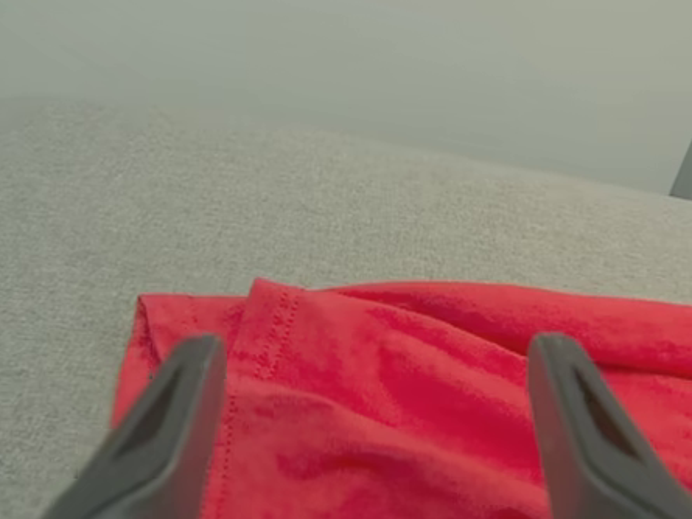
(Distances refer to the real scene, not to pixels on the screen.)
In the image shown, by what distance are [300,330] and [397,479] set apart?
72 millimetres

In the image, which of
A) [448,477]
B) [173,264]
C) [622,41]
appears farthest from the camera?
[622,41]

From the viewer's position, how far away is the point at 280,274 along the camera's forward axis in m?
0.332

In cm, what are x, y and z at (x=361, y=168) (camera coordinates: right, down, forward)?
(0.9, -5.4, 45.6)

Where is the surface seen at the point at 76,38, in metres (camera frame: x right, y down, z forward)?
(-0.273, -0.224, 0.786)

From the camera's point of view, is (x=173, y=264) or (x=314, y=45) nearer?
(x=173, y=264)

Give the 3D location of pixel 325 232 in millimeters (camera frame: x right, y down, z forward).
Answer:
(-10, -13, 371)

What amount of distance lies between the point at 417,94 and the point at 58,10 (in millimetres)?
369

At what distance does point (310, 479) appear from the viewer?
0.694 feet

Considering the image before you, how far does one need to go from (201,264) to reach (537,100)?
1.794 ft

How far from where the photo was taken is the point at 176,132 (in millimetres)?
469

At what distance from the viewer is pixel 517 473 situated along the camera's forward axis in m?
0.228

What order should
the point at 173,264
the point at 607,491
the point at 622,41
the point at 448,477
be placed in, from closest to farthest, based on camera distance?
the point at 607,491, the point at 448,477, the point at 173,264, the point at 622,41

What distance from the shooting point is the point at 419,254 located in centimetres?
36.4

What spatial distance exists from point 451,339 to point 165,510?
0.647 feet

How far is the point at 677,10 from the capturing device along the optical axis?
0.733 m

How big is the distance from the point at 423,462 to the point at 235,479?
2.09 inches

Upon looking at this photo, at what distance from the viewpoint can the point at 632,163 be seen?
81.1 centimetres

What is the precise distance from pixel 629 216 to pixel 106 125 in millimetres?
318

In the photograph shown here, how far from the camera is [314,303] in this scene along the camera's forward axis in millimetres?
271

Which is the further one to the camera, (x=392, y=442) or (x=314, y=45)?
(x=314, y=45)

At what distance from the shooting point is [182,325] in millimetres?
274

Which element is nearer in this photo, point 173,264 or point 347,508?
point 347,508
